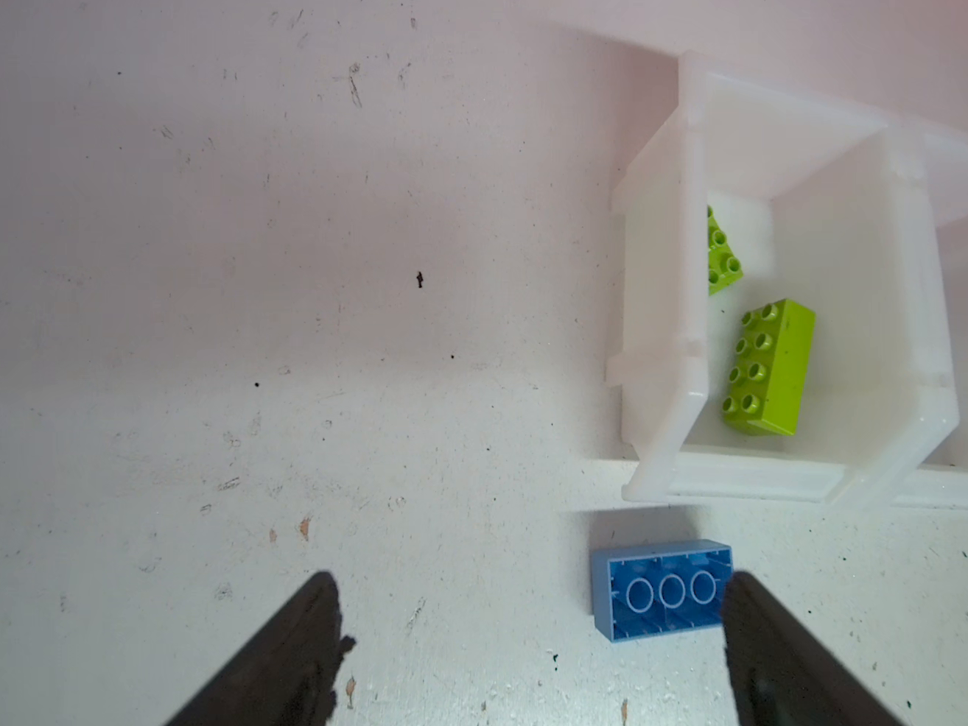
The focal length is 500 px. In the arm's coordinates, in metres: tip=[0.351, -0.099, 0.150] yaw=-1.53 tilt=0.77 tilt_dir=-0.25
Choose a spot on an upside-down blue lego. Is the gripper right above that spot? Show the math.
Upside-down blue lego: at (661, 590)
Spot straight below the gripper: (441, 527)
Offset right in the picture ≈ 0.096 m
Offset up in the picture ≈ -0.025 m
Picture right, in the arm's axes = (cos(yaw), sin(yaw)) = (cos(-1.53), sin(-1.53)) = (0.041, -0.999)
Picture up, in the arm's axes = (-sin(yaw), cos(yaw)) = (0.999, 0.041)
Move = offset right · picture right + offset up · picture up = 0.096 · (0.041, -0.999) + (-0.025) · (0.999, 0.041) = (-0.021, -0.097) m
Target = tip + move = (0.351, -0.099) + (-0.021, -0.097) = (0.330, -0.196) m
Length of the move = √((-0.021)² + (-0.097)²) = 0.099 m
Lined up (within 0.02 m)? 0.099 ≥ 0.02, so no
